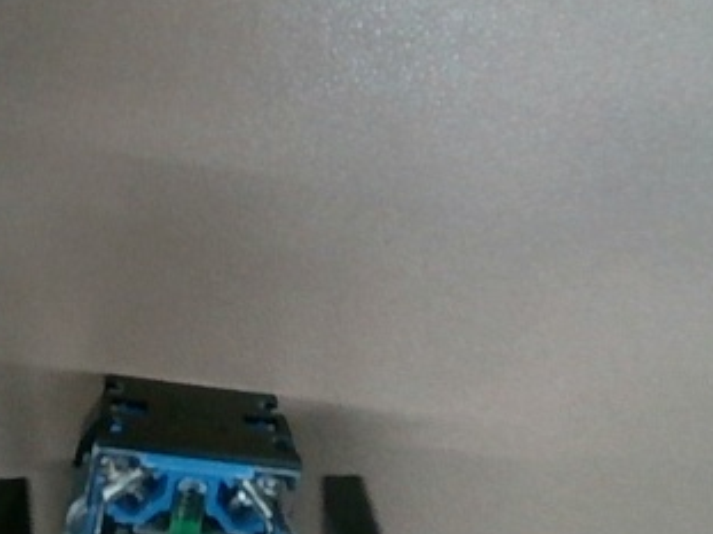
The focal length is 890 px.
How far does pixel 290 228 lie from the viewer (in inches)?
5.96

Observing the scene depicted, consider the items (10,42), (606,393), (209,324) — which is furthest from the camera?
(606,393)

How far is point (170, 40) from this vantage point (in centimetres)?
13.8

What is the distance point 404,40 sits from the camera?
14.6 centimetres

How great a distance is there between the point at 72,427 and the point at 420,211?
7.2 cm

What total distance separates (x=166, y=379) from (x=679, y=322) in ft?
0.308

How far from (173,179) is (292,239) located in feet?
0.075

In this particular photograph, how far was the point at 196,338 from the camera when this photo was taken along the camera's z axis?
0.154 meters

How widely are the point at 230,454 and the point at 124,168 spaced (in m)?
0.049

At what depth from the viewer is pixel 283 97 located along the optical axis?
145 mm

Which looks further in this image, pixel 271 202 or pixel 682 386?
pixel 682 386

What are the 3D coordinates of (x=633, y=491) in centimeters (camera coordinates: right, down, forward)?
(5.2, 4.2, 18.1)

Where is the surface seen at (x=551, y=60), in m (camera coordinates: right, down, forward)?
(0.032, -0.035, 0.153)

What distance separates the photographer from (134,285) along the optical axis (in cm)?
14.9

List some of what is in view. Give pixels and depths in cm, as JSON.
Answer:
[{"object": "button", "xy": [179, 525], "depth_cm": 13.7}]

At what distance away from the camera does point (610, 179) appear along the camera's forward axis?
16.1 centimetres

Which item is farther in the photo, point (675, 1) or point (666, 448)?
point (666, 448)

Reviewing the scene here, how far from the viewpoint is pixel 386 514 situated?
0.562 feet
